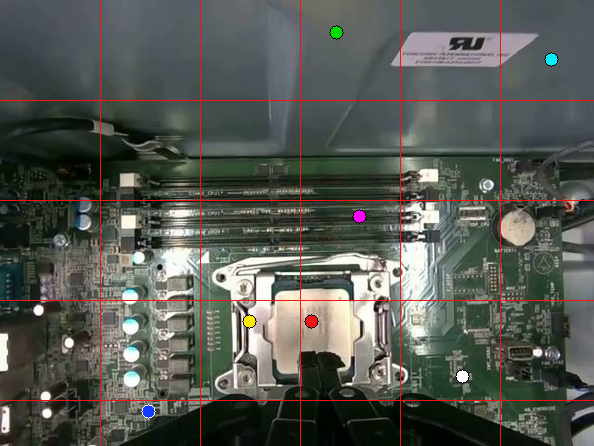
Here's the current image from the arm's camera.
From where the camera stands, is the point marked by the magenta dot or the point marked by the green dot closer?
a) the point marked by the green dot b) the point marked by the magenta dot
a)
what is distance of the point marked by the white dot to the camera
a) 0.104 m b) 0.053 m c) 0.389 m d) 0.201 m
d)
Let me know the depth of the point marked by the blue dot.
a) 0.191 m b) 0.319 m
a)
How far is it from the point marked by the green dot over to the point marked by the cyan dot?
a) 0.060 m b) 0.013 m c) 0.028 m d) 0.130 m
a)
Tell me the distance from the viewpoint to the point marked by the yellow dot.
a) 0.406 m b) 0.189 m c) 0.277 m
b)
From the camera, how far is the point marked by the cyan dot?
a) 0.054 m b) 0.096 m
b)
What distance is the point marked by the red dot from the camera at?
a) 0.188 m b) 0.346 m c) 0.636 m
a)
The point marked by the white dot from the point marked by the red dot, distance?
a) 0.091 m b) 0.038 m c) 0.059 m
a)
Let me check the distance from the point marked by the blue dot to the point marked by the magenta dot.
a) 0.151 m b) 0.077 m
a)
